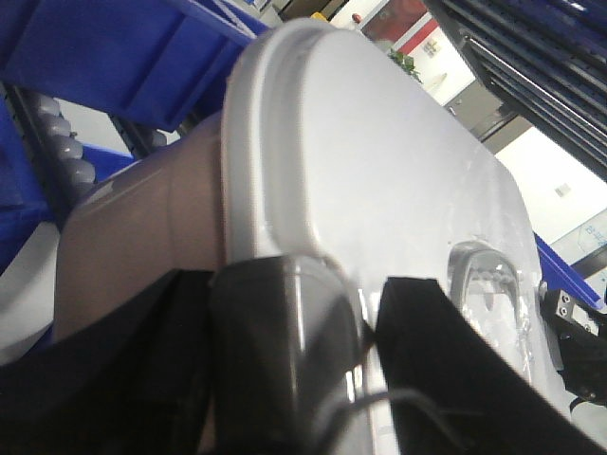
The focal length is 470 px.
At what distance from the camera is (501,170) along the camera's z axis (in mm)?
283

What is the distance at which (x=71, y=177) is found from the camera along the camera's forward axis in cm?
42.5

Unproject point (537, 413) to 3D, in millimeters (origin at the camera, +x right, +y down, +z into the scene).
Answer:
(34, 29, 67)

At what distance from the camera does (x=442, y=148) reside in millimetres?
205

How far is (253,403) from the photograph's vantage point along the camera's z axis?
0.097 m

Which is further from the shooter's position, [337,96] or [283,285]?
[337,96]

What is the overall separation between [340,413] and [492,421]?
48 millimetres

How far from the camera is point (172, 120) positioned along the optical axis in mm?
640

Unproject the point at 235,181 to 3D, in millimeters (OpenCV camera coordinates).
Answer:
(-15, -7, 124)

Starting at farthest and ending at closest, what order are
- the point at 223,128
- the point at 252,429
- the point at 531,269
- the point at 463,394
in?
1. the point at 531,269
2. the point at 223,128
3. the point at 252,429
4. the point at 463,394

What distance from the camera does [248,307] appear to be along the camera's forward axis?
4.03 inches

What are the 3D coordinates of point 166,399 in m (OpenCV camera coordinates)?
(-0.020, 0.031, 0.076)

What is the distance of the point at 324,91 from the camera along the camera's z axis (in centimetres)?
14.0

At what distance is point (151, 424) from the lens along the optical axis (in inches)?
2.95

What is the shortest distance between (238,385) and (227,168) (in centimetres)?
5.6

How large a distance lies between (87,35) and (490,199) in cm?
42.0

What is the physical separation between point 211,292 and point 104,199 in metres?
0.096

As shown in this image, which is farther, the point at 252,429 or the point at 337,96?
the point at 337,96

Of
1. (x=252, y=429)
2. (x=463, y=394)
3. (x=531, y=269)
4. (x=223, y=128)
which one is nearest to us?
(x=463, y=394)

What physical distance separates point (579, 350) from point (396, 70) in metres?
0.252

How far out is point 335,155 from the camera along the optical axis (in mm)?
137

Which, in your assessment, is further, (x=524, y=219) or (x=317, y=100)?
(x=524, y=219)

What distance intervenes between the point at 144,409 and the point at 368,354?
0.192ft
